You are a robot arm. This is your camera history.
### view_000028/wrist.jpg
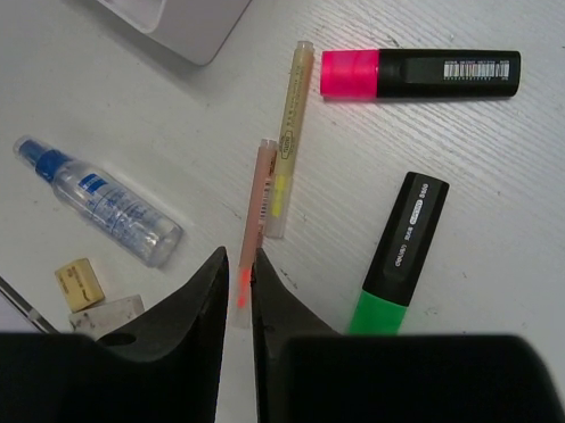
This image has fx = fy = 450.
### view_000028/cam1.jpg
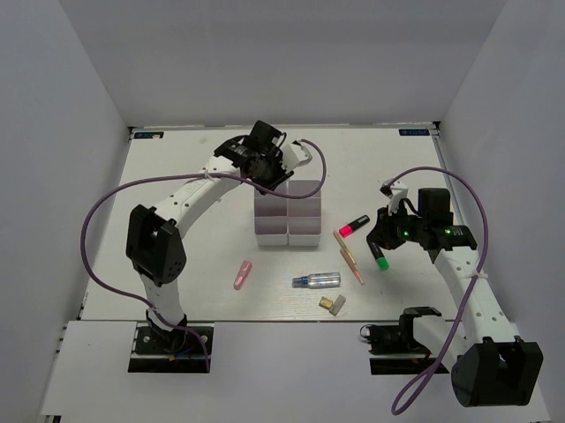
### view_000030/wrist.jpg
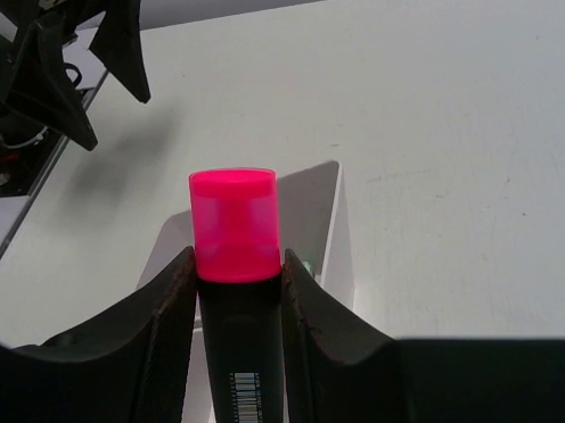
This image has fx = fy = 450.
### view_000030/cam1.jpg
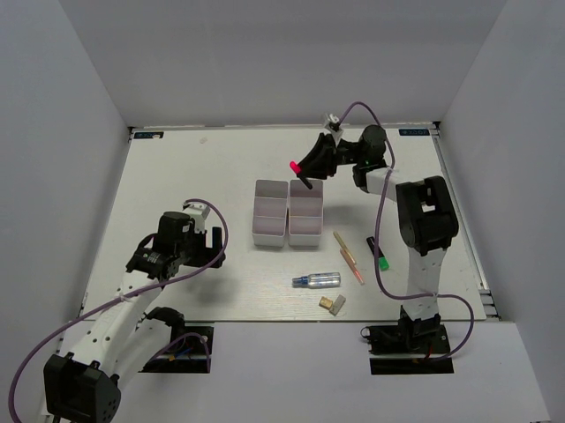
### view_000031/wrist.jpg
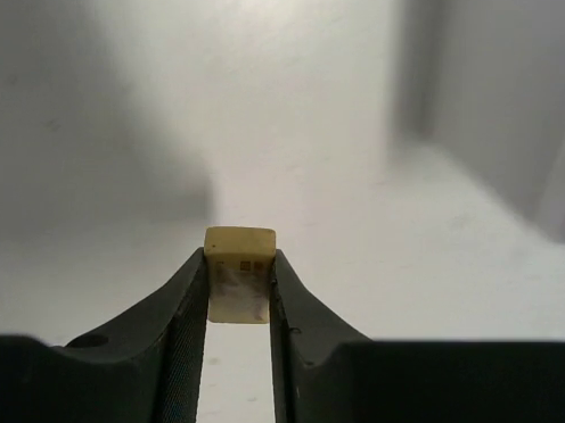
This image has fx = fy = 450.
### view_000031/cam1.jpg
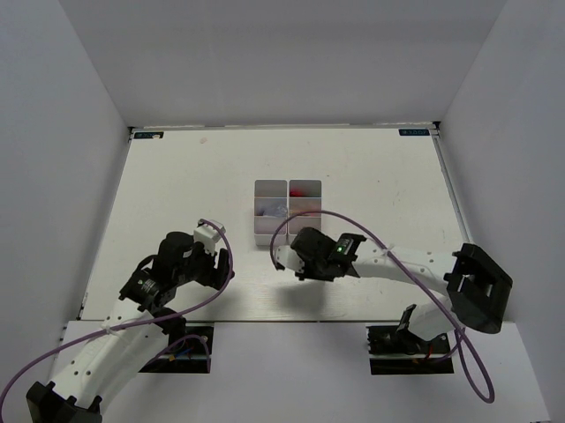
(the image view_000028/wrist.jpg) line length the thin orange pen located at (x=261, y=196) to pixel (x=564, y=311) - 17.9 cm
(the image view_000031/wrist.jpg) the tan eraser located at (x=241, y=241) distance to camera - 14.0 cm
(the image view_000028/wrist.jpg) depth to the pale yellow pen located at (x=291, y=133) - 26.9 cm
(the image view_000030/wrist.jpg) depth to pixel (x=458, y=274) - 35.0 cm
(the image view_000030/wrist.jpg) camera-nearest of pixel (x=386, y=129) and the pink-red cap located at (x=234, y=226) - the pink-red cap located at (x=234, y=226)
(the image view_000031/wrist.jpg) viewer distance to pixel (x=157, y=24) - 14.4 cm
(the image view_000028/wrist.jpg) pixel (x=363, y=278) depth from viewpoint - 27.1 cm
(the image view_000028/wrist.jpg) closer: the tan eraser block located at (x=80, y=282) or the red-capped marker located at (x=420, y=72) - the red-capped marker
